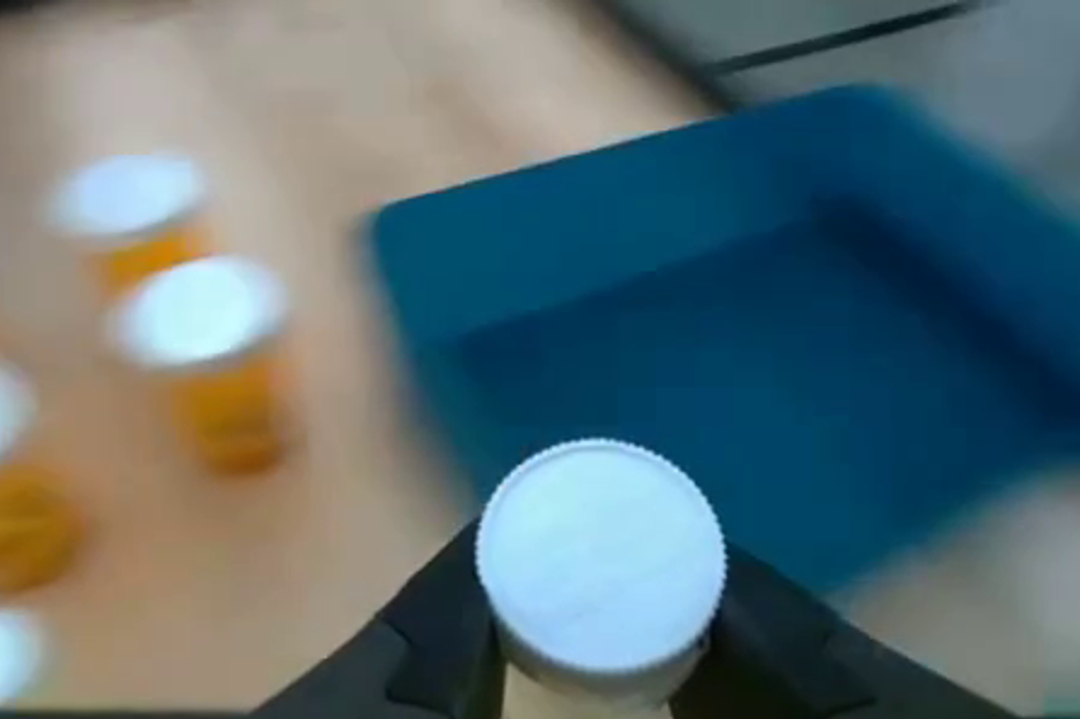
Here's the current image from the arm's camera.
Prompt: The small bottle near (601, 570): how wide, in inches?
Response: Approximately 1.0 inches

